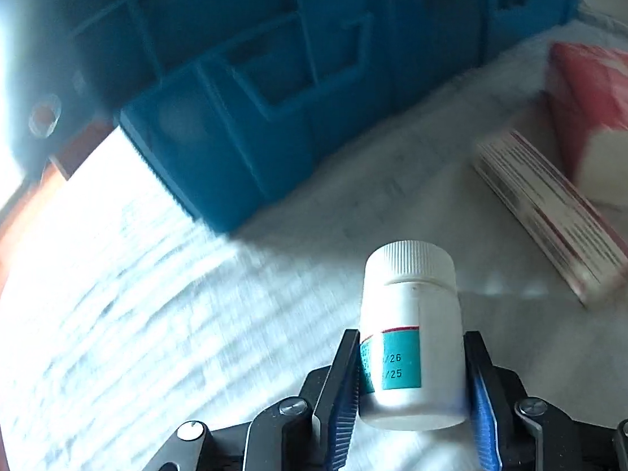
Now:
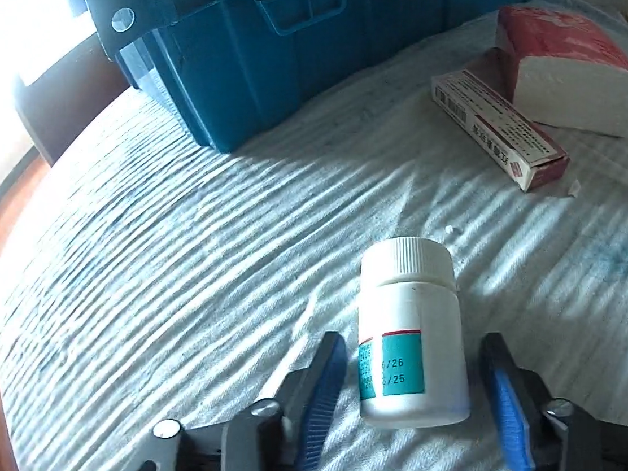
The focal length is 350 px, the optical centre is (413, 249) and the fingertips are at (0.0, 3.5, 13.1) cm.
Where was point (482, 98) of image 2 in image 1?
[537, 176]
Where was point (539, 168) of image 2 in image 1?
[610, 286]
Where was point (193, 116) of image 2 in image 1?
[178, 194]
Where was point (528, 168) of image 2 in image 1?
[596, 286]
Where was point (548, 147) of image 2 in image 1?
[619, 254]
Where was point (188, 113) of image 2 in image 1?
[173, 191]
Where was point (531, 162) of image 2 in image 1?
[600, 279]
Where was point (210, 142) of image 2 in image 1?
[203, 221]
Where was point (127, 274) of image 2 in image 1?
[123, 384]
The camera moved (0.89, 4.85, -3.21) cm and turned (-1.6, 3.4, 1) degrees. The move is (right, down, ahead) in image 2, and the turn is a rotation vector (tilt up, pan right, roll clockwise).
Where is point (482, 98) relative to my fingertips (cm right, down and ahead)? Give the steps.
Match in image 1: (537, 176)
Lens distortion: too large to triangulate
Depth ≈ 18.1 cm
Right of the camera ≈ 3.9 cm
Down from the camera ≈ -8.5 cm
From the fingertips = (right, down, depth) − fingertips = (3.9, -8.5, 18.1) − (0.0, 3.5, 13.1) = (3.9, -12.0, 5.0) cm
If I closed now, would that point be between the fingertips? no
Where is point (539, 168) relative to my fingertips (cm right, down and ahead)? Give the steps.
Match in image 1: (610, 286)
Lens distortion: too large to triangulate
Depth ≈ 15.3 cm
Right of the camera ≈ 5.9 cm
Down from the camera ≈ -3.8 cm
From the fingertips = (right, down, depth) − fingertips = (5.9, -3.8, 15.3) − (0.0, 3.5, 13.1) = (5.9, -7.3, 2.2) cm
If I closed now, would that point be between the fingertips? no
